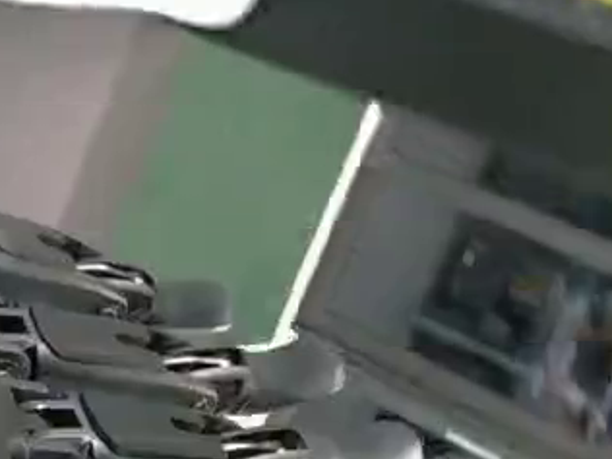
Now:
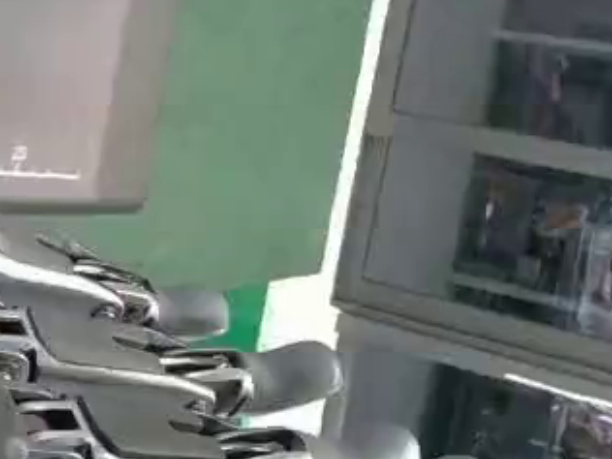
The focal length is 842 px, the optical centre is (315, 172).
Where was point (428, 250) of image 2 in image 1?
[398, 290]
